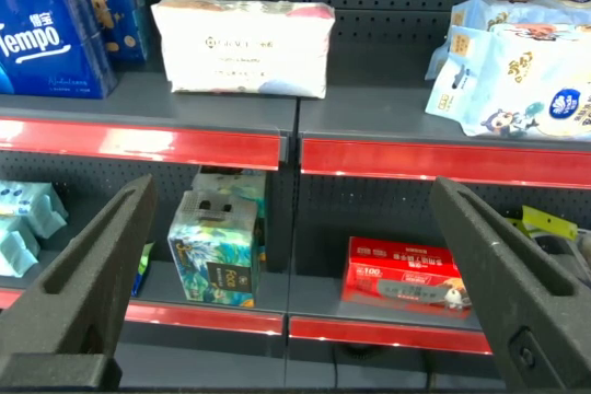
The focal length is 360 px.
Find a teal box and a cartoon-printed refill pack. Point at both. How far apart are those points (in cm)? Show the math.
Teal box: pixel (211, 240), depth ≈ 55.8 cm
Cartoon-printed refill pack: pixel (528, 80), depth ≈ 35.3 cm
Offset in the image plane ≈ 38.5 cm
Depth offset = 55.8 − 35.3 = 20.5 cm
Straight-line distance = √(offset in the image plane² + depth offset²) = √(38.5² + 20.5²) = 43.6 cm
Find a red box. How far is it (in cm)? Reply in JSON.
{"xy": [402, 275], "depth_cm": 62.6}
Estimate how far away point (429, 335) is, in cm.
66.3
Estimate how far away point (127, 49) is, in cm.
53.5
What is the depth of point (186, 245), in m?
0.567
